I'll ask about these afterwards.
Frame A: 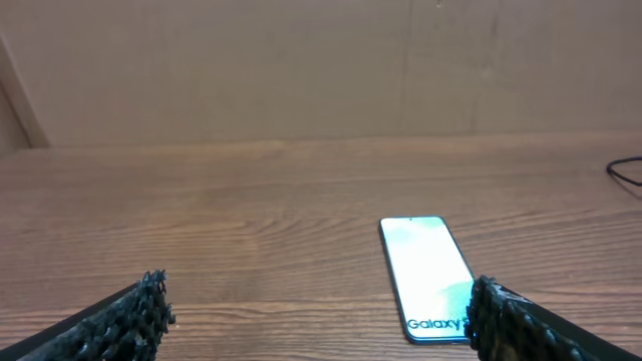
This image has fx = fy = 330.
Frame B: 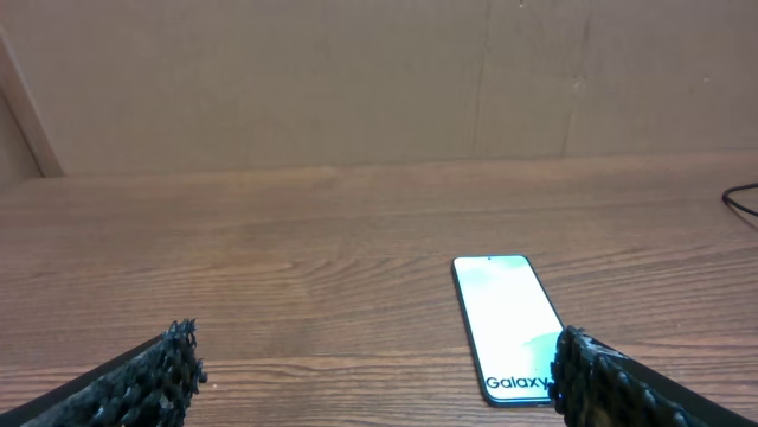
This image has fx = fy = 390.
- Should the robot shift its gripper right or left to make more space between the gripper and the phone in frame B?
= left
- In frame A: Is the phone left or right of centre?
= right
